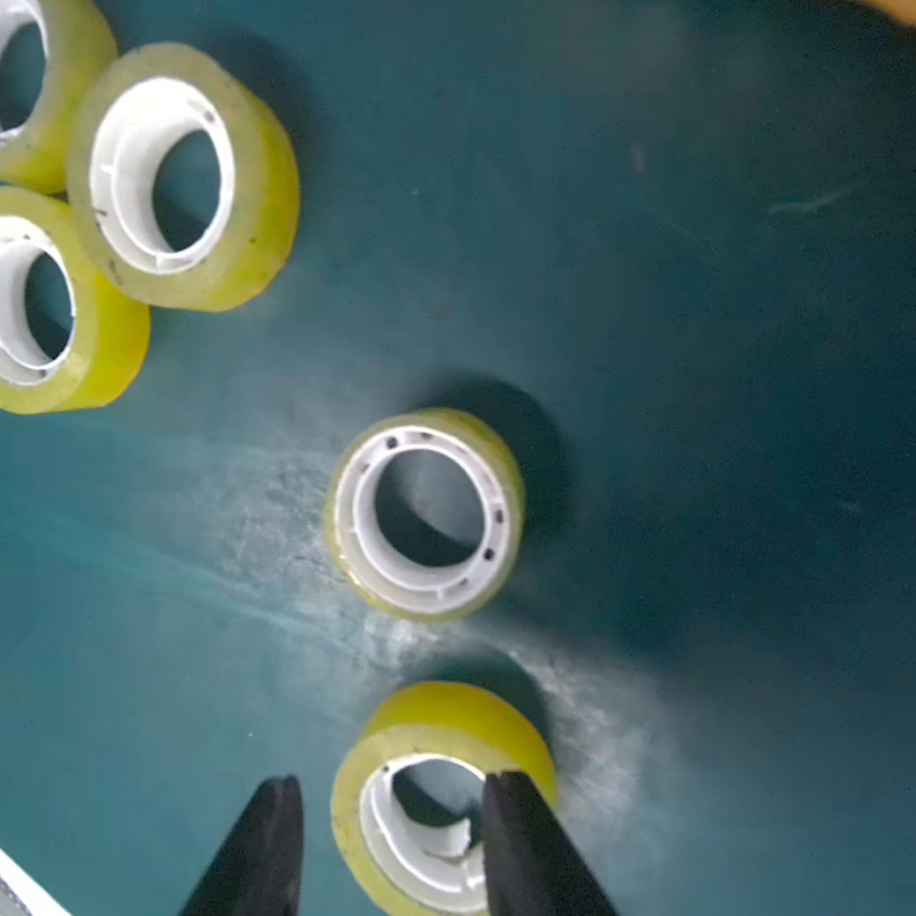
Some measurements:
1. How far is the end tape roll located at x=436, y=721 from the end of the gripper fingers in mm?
33 millimeters
